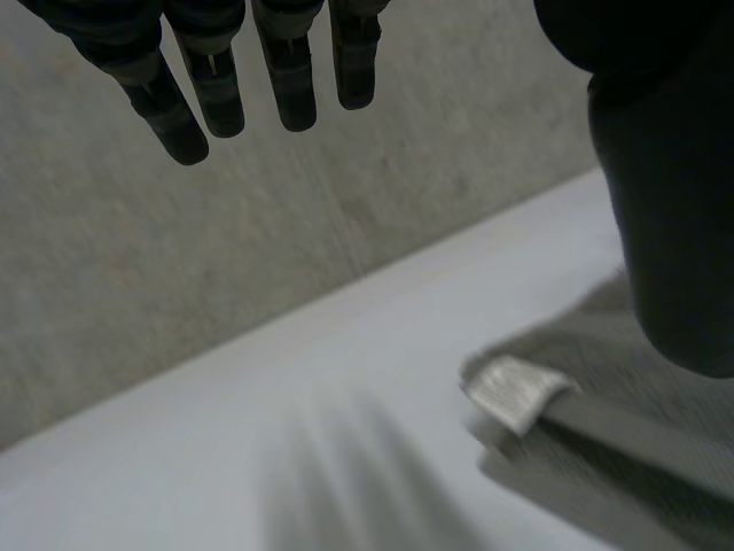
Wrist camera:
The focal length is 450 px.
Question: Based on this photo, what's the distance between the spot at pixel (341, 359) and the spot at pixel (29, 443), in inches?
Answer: 16.1 in

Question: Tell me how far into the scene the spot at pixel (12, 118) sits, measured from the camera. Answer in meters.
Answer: 0.528 m

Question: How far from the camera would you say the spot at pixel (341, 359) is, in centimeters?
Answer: 47.3 cm

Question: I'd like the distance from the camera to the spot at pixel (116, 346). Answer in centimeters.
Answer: 60.1 cm

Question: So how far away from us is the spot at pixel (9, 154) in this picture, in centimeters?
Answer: 53.2 cm

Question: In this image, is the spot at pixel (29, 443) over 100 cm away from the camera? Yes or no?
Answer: no

